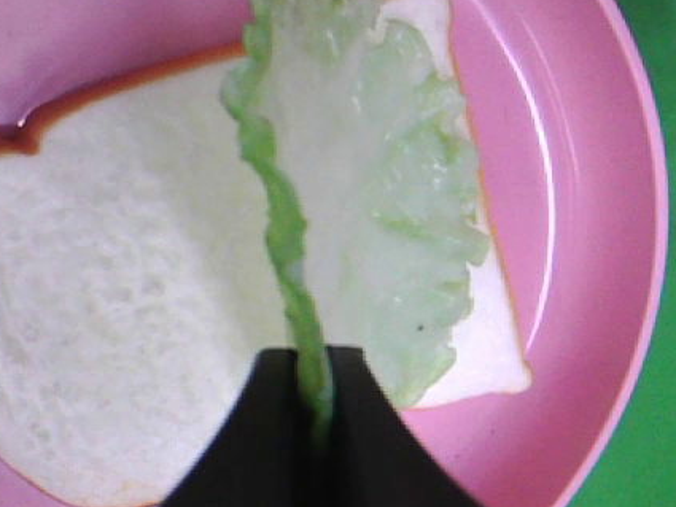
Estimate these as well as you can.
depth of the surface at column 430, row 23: 179 millimeters.
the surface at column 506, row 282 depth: 202 millimeters.
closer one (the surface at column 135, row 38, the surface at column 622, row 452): The surface at column 135, row 38.
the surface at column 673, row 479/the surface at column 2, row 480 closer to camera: The surface at column 2, row 480.
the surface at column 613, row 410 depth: 212 millimeters.
